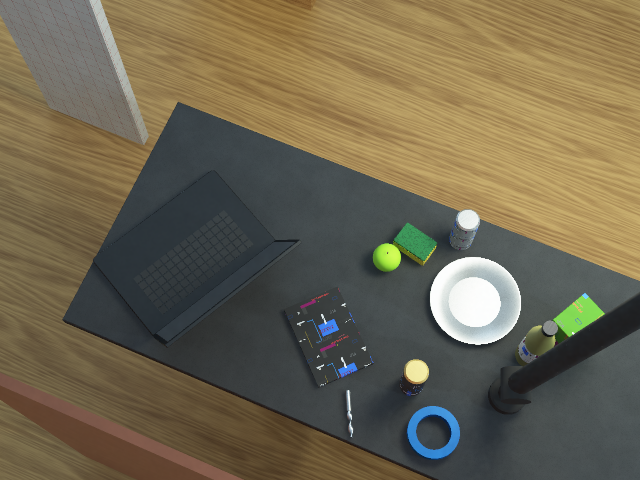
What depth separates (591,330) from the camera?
1.71m

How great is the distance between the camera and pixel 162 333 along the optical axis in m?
2.21

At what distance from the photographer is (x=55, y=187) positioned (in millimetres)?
3235

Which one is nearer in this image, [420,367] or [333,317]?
[420,367]

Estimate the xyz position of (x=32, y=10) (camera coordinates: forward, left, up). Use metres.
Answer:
(2.695, 0.761, 0.607)

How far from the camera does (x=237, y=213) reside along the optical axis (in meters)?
2.38

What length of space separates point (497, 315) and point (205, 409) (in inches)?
41.78

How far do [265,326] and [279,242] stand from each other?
0.19 m

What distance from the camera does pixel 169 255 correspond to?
92.26 inches

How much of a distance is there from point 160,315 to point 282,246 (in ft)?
1.08

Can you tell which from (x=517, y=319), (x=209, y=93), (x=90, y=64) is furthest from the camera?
(x=209, y=93)

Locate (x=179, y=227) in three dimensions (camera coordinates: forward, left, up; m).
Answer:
(2.368, 0.327, 0.029)

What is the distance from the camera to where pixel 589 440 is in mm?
2211

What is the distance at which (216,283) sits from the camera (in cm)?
232.1

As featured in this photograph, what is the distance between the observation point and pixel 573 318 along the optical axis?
2135 millimetres

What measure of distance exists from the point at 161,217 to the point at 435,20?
4.867 ft

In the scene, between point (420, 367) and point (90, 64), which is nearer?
point (420, 367)

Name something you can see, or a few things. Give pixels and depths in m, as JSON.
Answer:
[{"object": "plate", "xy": [475, 300], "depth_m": 2.316}]
